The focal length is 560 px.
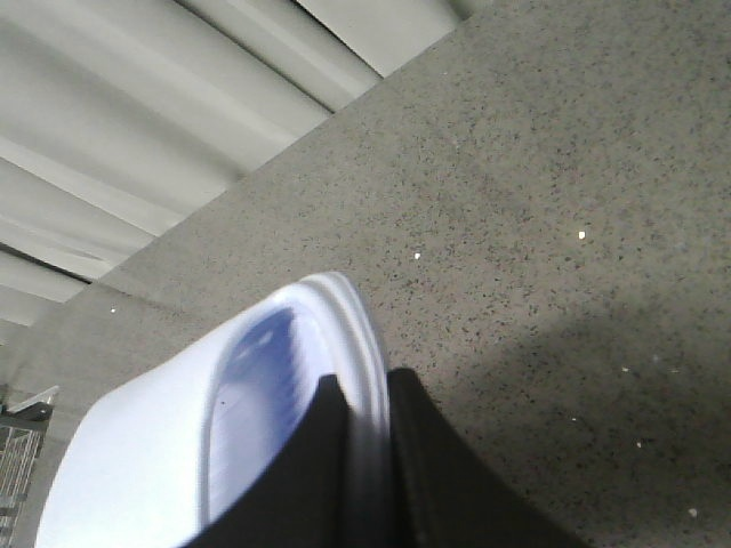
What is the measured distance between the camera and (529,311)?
0.343 metres

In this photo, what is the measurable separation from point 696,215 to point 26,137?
2.237 ft

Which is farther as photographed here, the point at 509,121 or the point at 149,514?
the point at 509,121

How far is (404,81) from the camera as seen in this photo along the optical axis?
0.547 meters

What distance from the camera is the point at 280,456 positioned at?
0.084 metres

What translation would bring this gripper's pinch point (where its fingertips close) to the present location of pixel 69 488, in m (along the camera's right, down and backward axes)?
(-0.094, 0.038, -0.057)

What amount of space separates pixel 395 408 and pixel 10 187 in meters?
0.820

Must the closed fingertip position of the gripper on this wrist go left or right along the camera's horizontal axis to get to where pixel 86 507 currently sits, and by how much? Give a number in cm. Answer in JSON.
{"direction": "left", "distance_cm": 8.3}

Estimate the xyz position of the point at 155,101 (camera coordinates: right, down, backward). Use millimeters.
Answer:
(-242, -183, -637)

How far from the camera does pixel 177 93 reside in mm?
617

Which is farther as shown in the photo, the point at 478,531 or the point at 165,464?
the point at 165,464

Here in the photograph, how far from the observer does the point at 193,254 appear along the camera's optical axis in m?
0.733

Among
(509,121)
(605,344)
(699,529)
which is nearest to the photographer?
(699,529)

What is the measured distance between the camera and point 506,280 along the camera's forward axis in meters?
0.365

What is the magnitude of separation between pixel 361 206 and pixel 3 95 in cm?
41.9

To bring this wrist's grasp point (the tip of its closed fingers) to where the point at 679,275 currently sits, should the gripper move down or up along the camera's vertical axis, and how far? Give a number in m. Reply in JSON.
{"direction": "up", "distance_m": 0.025}

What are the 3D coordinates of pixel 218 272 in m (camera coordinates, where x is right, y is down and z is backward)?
(-0.178, 0.012, -0.662)

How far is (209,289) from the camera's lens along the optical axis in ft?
2.166

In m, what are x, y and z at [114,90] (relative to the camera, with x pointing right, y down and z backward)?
(-0.284, -0.191, -0.628)

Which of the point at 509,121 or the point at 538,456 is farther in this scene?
the point at 509,121

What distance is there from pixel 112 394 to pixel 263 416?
63mm

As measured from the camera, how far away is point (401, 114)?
52.8 cm

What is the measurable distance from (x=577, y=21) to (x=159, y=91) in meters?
0.437

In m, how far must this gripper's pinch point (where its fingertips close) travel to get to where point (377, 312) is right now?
0.322

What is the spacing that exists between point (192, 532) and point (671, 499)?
0.217 m

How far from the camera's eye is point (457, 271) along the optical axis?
0.398 m

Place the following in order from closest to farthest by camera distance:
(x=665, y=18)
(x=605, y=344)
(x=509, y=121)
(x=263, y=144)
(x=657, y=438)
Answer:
(x=657, y=438) → (x=605, y=344) → (x=665, y=18) → (x=509, y=121) → (x=263, y=144)
